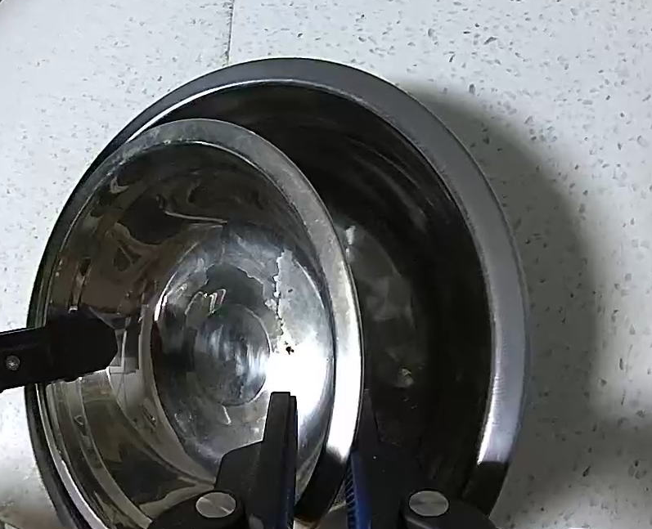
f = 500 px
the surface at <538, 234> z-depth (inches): 5
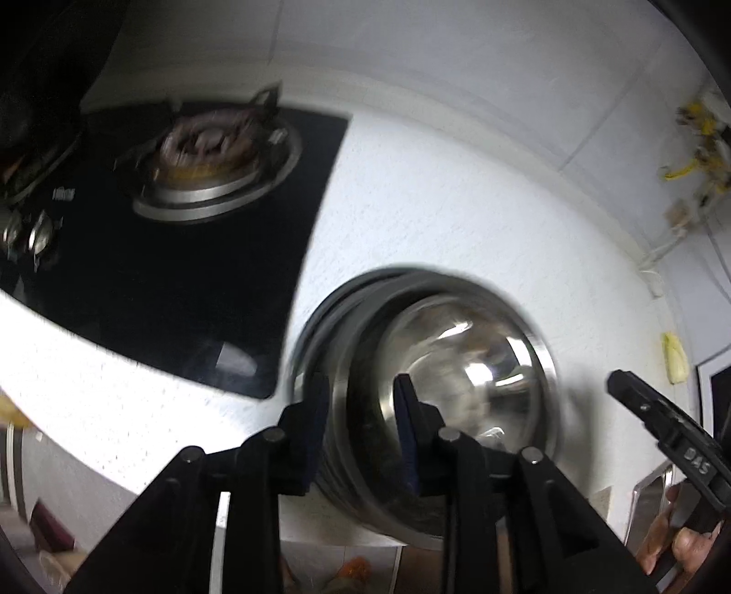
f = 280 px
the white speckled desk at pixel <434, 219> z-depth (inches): 10
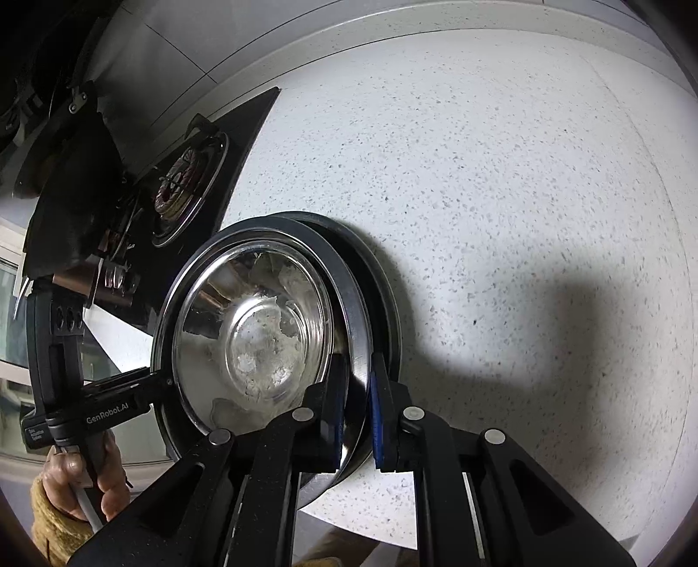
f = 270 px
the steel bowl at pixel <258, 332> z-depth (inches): 7
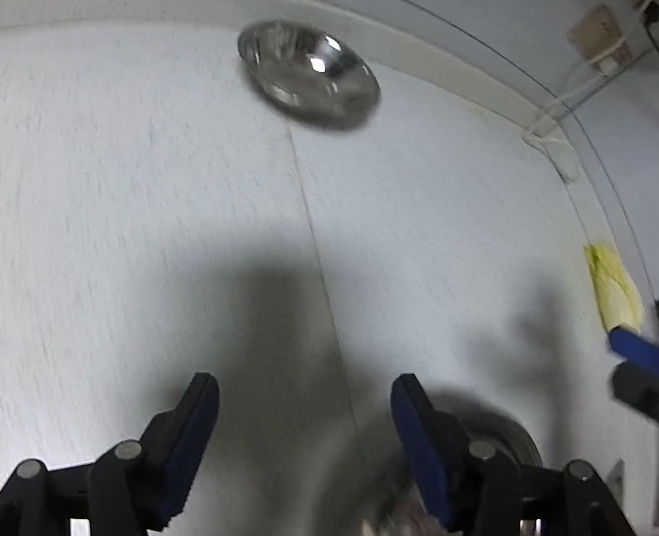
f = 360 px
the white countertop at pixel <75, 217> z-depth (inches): 6
